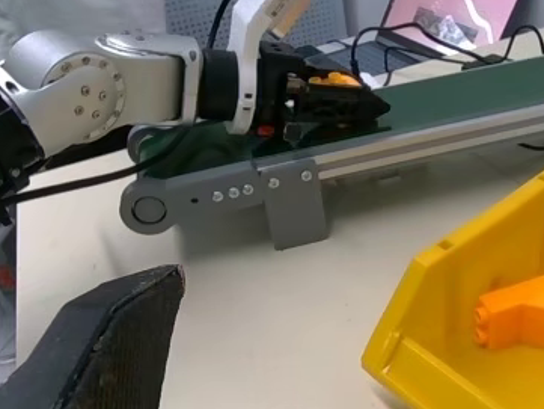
14 cm — is the surface at [511, 213] closer than that to the camera? Answer: No
What's the range from the camera to the surface at [127, 222]? Answer: The surface at [127, 222] has a depth from the camera of 42.2 cm.
For the log: distance between the surface at [38, 289] and the surface at [127, 222]? Answer: The distance from the surface at [38, 289] to the surface at [127, 222] is 9.7 cm.
Is the surface at [208, 180] in excess of 30 cm from the lens? Answer: Yes
